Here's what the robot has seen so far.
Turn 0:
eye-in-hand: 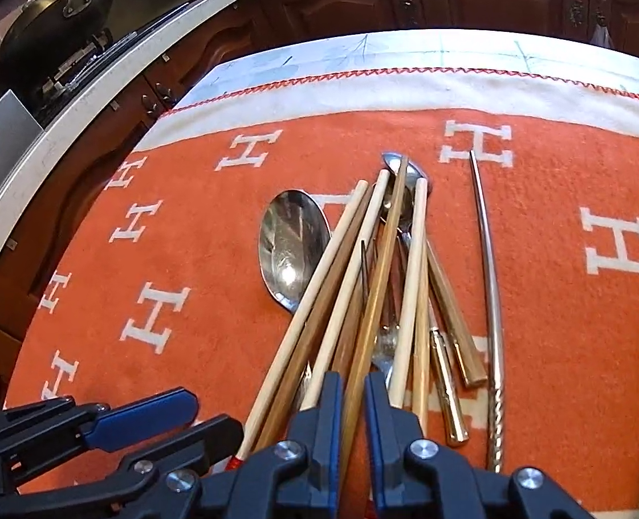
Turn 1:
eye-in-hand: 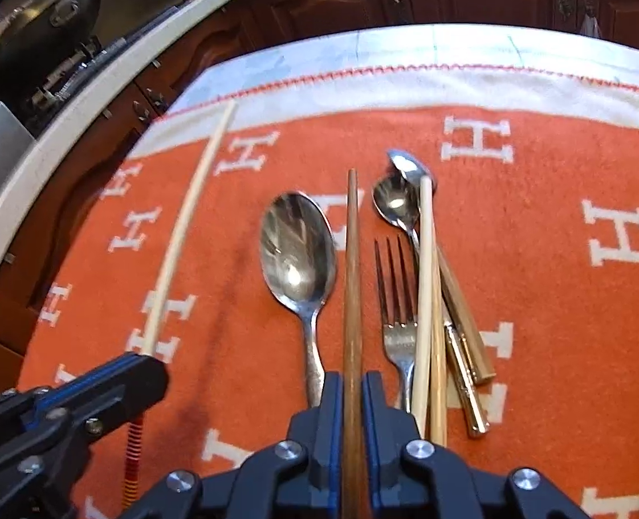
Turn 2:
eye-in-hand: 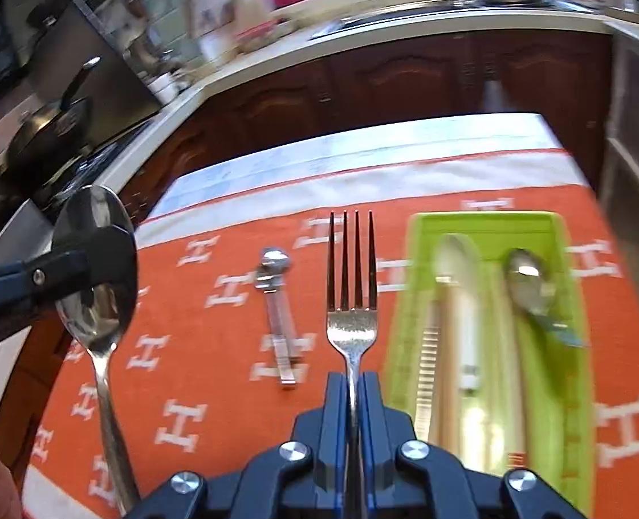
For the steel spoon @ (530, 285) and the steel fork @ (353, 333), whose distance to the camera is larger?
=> the steel spoon
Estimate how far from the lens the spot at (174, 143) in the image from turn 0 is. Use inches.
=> approx. 13.1 inches
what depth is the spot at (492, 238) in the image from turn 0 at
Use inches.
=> approx. 6.2 inches
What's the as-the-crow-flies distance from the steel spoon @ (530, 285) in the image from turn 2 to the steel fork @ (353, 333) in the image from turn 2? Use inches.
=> approx. 6.8 inches
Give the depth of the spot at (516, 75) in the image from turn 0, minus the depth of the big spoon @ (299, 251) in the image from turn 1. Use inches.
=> 2.4 inches
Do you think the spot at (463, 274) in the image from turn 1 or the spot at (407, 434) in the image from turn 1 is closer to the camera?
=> the spot at (407, 434) in the image from turn 1
